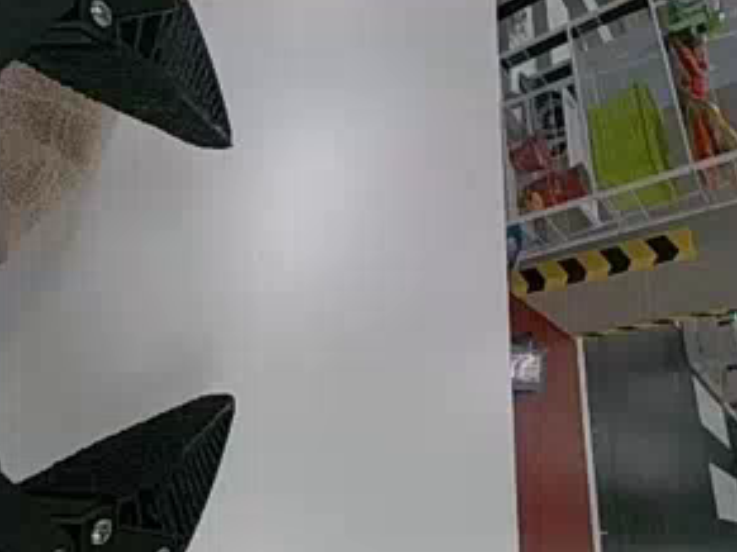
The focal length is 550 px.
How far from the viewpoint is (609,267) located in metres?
2.208

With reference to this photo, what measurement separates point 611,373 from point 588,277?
5.171ft

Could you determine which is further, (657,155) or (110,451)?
(657,155)

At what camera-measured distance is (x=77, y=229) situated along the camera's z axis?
24.2cm

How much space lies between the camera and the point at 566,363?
2967 mm

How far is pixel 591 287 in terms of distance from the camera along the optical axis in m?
2.387

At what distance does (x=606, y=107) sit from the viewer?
167.6cm

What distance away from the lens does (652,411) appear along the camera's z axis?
411.8cm

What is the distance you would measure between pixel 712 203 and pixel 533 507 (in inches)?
66.85

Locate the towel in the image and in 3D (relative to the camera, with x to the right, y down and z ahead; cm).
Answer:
(44, 150), at (-11.6, -4.6, 21.6)

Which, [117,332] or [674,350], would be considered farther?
[674,350]

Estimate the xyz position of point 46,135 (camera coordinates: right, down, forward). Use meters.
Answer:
(-0.119, -0.053, 0.221)

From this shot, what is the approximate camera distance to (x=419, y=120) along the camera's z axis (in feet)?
1.597

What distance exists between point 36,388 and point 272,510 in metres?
0.121

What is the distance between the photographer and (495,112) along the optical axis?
2.079ft

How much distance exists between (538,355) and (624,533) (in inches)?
64.07

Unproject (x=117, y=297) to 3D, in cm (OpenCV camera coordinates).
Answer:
(-10.4, 0.9, 24.8)

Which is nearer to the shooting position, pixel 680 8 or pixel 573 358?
pixel 680 8
